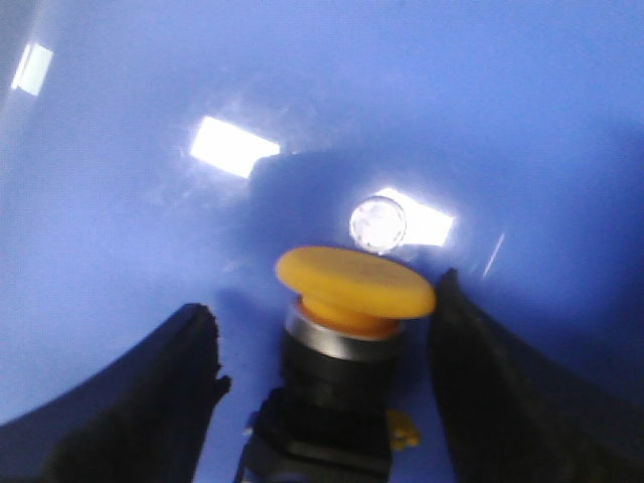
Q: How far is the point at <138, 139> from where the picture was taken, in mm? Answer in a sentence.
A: It's about 133 millimeters away.
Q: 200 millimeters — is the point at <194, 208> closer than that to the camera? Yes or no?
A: Yes
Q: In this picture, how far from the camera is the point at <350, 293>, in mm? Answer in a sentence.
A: It's about 108 millimeters away.
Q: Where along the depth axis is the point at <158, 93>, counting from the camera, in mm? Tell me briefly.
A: Somewhere near 132 millimeters.
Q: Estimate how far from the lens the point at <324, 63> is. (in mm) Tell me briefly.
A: 132 millimeters.
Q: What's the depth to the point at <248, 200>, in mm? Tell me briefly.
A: Approximately 134 millimeters.
